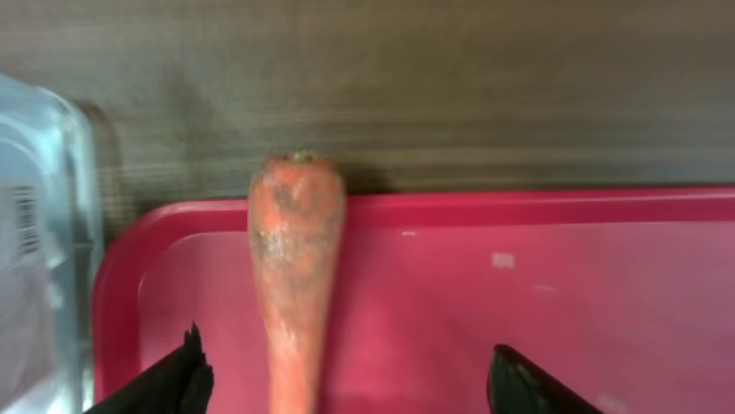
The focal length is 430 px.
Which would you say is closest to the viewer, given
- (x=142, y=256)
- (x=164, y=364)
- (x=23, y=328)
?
(x=164, y=364)

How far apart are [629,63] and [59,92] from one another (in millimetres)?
265

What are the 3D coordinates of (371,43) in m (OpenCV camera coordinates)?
(0.002, -0.075, 0.199)

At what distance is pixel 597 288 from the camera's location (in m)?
0.201

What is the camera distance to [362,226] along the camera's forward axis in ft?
0.646

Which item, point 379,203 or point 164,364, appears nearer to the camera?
point 164,364

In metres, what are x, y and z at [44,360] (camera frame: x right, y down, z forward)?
(-0.125, 0.059, 0.159)

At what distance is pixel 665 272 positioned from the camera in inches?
7.93

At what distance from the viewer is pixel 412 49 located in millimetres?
200

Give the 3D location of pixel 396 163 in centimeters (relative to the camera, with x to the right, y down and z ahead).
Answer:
(1.3, -2.0, 20.1)

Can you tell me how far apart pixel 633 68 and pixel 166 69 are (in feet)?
0.705

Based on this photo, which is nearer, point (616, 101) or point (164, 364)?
point (164, 364)

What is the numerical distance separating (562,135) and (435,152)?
5.9 centimetres

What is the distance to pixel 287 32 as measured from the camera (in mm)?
198

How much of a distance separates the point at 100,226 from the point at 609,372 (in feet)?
0.809

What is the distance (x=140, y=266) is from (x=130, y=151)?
0.055 metres

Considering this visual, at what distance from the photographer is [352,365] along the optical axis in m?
0.199

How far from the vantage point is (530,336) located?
201 millimetres

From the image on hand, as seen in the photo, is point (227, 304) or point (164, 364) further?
point (227, 304)

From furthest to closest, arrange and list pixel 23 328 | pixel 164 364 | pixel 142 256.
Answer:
pixel 142 256
pixel 23 328
pixel 164 364

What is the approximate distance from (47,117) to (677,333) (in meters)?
0.305

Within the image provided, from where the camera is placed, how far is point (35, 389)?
0.154 metres

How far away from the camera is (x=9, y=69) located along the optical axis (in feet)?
0.640
